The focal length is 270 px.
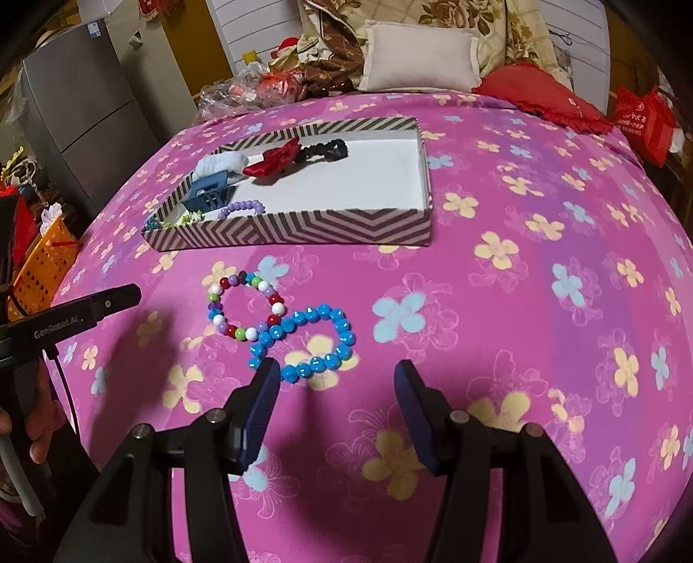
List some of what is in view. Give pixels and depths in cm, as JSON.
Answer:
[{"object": "pink sheet", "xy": [542, 207], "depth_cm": 20.3}, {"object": "tray", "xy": [303, 224], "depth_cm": 20.9}]

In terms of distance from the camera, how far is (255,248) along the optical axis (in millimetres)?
244

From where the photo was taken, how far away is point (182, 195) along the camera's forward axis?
0.325m

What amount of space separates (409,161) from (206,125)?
0.810 metres

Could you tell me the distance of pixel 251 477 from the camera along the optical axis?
0.128 metres

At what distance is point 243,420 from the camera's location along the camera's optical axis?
0.248 ft

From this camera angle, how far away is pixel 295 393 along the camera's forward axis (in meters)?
0.157

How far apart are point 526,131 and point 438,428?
1.741 feet

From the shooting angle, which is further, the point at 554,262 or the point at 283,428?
the point at 554,262

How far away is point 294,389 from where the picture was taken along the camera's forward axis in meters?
0.158

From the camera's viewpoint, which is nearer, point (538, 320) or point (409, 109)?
point (538, 320)

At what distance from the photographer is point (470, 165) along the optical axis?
26.5cm

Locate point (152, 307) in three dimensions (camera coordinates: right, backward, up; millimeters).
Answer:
(-193, -235, -12)

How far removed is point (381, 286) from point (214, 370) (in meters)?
0.139

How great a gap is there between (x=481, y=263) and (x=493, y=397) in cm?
10.4

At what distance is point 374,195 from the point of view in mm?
255

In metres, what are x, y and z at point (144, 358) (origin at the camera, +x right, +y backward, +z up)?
(-0.178, -0.198, -0.058)

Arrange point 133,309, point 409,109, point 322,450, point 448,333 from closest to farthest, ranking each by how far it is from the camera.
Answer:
point 322,450, point 448,333, point 133,309, point 409,109
